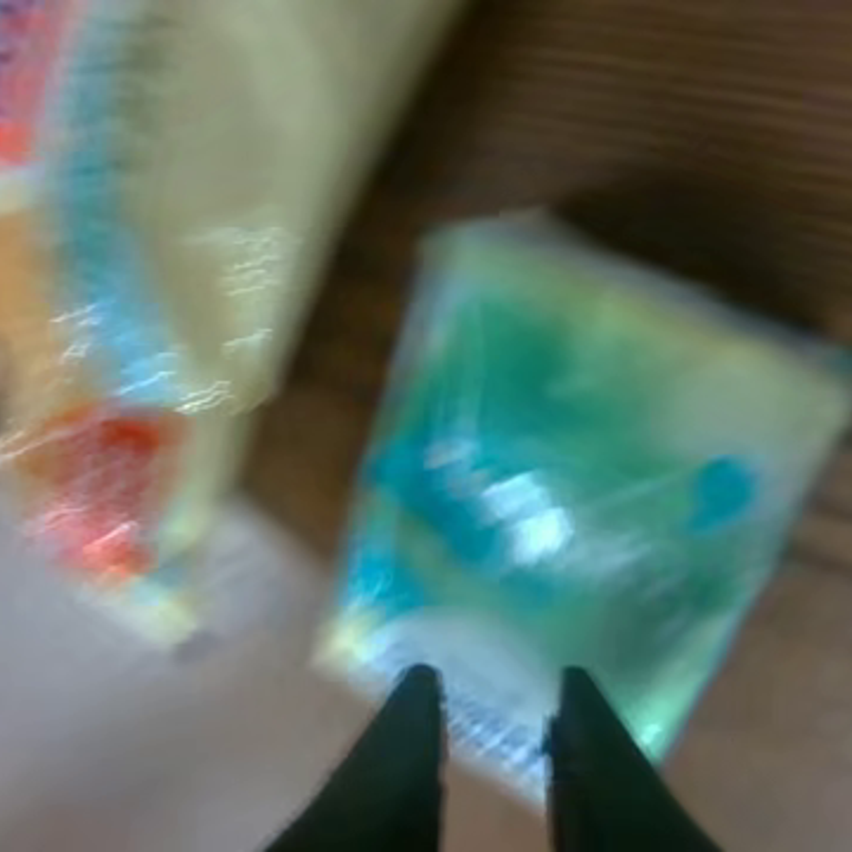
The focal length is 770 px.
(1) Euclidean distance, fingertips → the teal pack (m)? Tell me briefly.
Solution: I'd put it at 0.038m.
